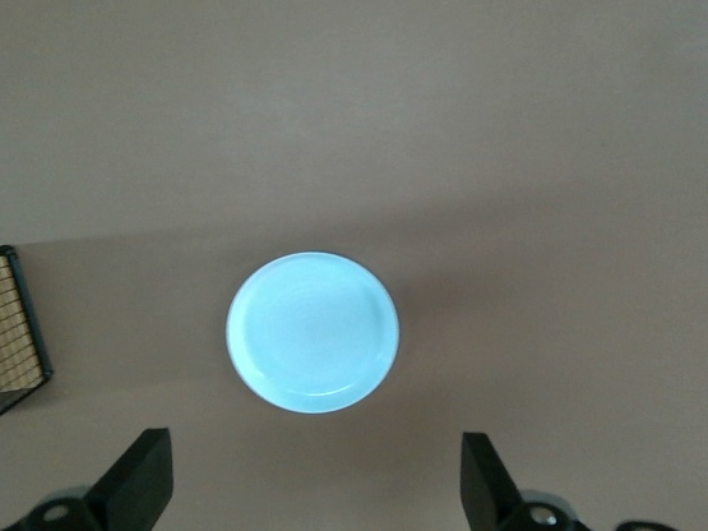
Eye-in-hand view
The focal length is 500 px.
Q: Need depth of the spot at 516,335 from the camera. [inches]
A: 22.1
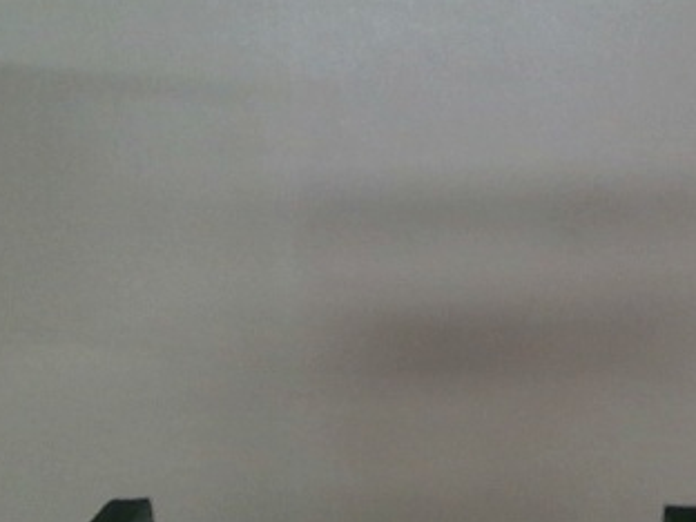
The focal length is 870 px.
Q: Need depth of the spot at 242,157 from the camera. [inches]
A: 21.3
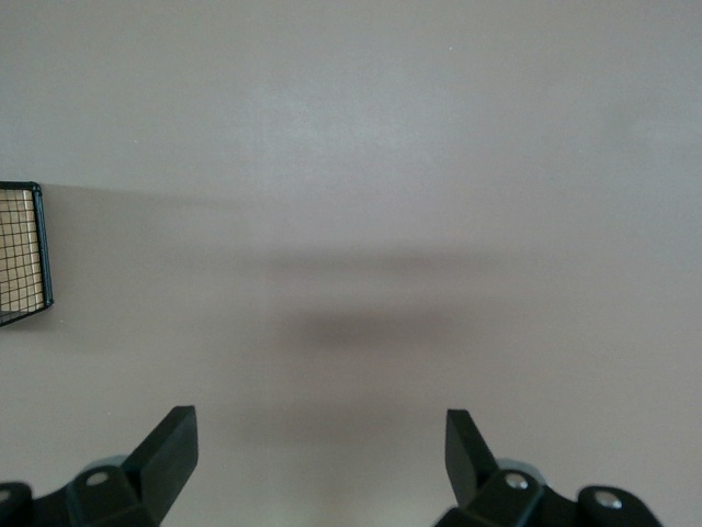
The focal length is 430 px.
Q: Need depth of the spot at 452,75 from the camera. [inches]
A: 19.6
